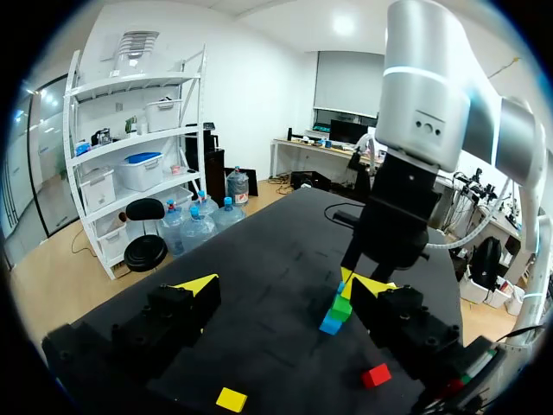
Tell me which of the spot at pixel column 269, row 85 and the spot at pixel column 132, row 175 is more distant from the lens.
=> spot at pixel column 269, row 85
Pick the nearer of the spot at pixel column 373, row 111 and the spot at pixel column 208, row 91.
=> spot at pixel column 208, row 91
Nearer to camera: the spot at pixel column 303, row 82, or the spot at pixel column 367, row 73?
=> spot at pixel column 367, row 73
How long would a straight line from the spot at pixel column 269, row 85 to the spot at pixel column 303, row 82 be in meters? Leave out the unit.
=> 0.82
